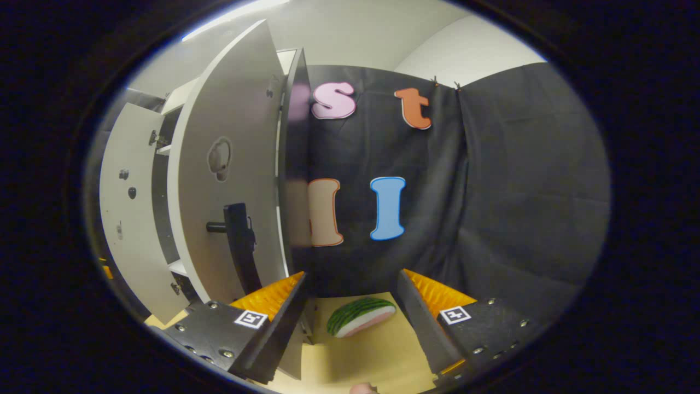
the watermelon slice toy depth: 477 millimeters
